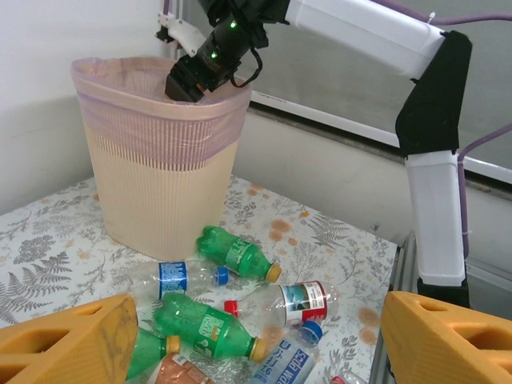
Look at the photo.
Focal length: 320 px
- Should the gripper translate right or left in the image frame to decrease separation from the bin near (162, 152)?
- left
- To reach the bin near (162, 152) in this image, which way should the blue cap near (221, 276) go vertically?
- up
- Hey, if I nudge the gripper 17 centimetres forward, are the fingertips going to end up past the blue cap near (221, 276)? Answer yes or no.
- no
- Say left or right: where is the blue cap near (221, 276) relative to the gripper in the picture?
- left
